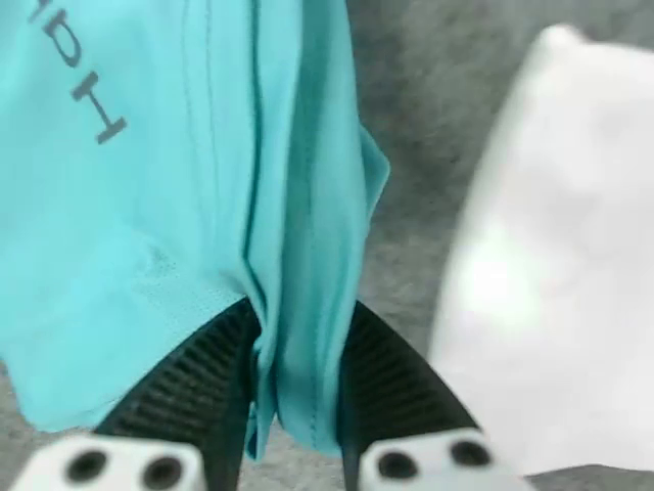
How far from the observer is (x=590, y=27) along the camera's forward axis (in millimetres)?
141

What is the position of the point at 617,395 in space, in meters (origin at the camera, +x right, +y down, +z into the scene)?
(0.107, 0.056, 0.175)

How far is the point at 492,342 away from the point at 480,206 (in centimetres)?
5.2

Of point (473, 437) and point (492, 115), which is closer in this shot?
point (473, 437)

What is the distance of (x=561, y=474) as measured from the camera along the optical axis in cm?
20.5

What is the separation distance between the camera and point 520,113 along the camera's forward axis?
0.478 feet

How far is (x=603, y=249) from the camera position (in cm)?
15.9

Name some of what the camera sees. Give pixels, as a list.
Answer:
- teal shirt [154,205]

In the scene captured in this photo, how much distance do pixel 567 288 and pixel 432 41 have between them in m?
0.096

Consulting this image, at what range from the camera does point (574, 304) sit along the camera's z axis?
165 millimetres

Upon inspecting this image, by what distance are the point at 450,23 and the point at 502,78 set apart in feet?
0.078

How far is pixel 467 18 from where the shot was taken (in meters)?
0.142

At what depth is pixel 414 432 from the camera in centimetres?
8.1

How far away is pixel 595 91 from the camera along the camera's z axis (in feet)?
0.465

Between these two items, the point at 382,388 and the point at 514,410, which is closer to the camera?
the point at 382,388

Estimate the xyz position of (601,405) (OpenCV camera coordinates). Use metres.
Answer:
(0.101, 0.061, 0.176)

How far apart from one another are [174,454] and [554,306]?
14.0 cm
